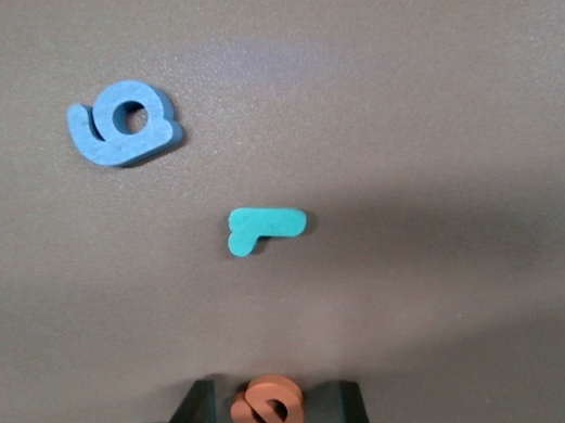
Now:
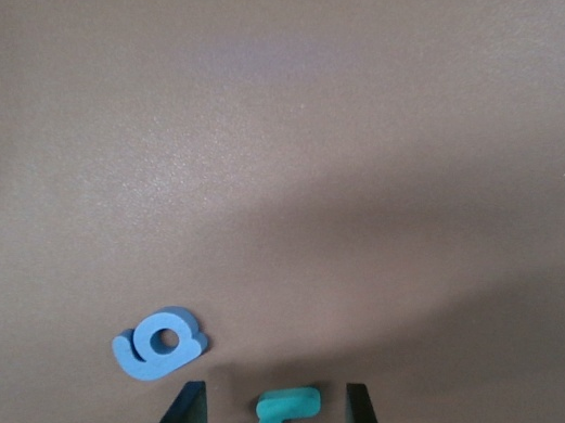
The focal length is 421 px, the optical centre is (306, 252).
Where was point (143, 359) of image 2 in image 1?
[102, 137]
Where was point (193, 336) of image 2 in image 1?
[165, 117]
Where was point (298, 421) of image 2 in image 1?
[276, 248]
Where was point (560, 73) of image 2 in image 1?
out of view
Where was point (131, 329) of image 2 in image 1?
[93, 105]
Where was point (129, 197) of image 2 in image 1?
out of view
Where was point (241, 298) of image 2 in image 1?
[229, 85]
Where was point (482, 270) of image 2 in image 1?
[521, 89]
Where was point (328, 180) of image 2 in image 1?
out of view
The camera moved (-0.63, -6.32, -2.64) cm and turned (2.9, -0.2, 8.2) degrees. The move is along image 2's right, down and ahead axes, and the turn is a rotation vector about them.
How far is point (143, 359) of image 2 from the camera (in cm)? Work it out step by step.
In image 1: (102, 137)
Lens distortion: small
Corrected for the turn = (102, 137) rotated by (-2.9, 0.2, -8.2) degrees = (93, 189)
Disparity in y = 189 - 359 = -170 px
Pixels from centre = 189 - 252 = -63 px
Depth = (focal length × move down - pixels from centre × move ahead) / disparity = (421 × (-6.32) - (-63) × (-2.64)) / (-170) = (-2660.72 - 166.32) / (-170) = -2827.04 / (-170) = 16.6 cm
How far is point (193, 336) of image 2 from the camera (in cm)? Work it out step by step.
In image 1: (165, 117)
Lens distortion: small
Corrected for the turn = (165, 117) rotated by (-2.9, 0.2, -8.2) degrees = (152, 161)
Disparity in y = 161 - 336 = -175 px
Pixels from centre = 161 - 252 = -91 px
Depth = (focal length × move down - pixels from centre × move ahead) / disparity = (421 × (-6.32) - (-91) × (-2.64)) / (-175) = (-2660.72 - 240.24) / (-175) = -2900.96 / (-175) = 16.6 cm
